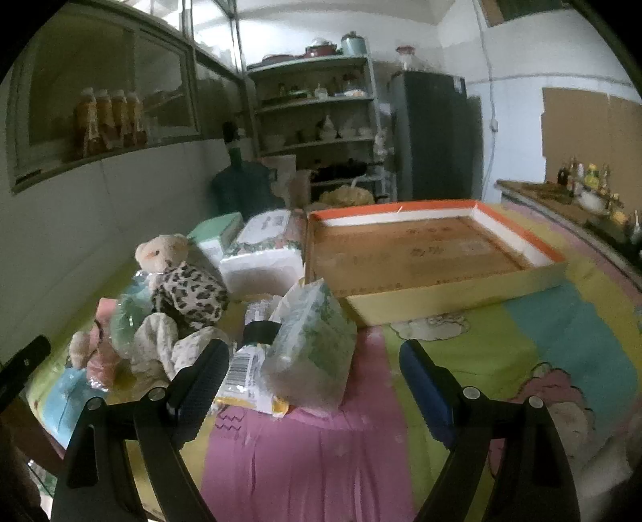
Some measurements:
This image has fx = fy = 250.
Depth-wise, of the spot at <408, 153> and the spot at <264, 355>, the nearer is the spot at <264, 355>.
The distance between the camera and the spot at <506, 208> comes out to 0.416 meters.
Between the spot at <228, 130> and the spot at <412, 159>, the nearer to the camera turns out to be the spot at <228, 130>.
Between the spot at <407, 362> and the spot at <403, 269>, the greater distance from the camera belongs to the spot at <403, 269>.
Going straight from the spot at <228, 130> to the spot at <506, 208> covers 1.042 meters.
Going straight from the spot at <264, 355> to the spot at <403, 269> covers 0.182 meters.
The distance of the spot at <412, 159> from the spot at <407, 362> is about 1.928 meters.
